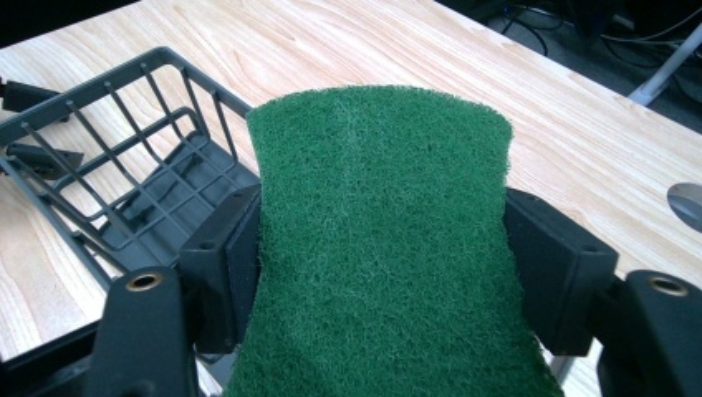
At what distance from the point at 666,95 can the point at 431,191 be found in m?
1.730

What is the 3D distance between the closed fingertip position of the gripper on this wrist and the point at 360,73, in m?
0.267

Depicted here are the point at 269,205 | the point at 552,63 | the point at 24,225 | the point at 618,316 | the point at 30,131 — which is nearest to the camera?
the point at 618,316

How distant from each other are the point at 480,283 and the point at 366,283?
25mm

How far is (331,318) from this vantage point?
0.249 ft

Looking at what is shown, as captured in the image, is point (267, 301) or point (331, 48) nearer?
point (267, 301)

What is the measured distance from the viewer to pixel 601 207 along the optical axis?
0.267 metres

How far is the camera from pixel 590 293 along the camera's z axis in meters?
0.069

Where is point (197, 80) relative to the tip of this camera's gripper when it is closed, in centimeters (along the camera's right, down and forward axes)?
(-8.7, -6.7, 7.2)

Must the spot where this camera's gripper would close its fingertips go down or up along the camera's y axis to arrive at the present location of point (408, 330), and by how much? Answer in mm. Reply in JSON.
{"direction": "down", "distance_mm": 21}

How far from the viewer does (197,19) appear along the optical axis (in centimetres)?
39.2

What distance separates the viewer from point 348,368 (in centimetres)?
7.3

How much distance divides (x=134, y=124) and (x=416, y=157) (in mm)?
182

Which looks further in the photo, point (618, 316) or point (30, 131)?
point (30, 131)

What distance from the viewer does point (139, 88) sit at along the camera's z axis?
32.6 centimetres

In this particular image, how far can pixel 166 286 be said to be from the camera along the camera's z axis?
0.062 metres

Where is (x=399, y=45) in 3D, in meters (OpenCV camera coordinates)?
(0.052, -0.160, 0.375)

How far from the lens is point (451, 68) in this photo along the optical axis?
356 mm

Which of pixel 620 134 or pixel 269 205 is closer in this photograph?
pixel 269 205

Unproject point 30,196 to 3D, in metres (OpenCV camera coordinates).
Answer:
(-0.122, -0.001, 0.136)

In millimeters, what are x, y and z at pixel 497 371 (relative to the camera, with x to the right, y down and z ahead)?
(30, 36, 74)

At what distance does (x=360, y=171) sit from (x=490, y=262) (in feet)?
0.120

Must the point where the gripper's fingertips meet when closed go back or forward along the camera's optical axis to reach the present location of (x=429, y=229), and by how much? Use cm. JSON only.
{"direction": "back", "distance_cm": 3.1}

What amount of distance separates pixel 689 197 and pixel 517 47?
20.8 cm

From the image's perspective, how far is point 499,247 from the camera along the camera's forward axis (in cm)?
8.4

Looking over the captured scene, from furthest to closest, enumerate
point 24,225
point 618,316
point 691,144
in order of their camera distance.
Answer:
point 691,144 > point 24,225 > point 618,316

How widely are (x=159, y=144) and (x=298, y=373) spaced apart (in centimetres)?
27.3
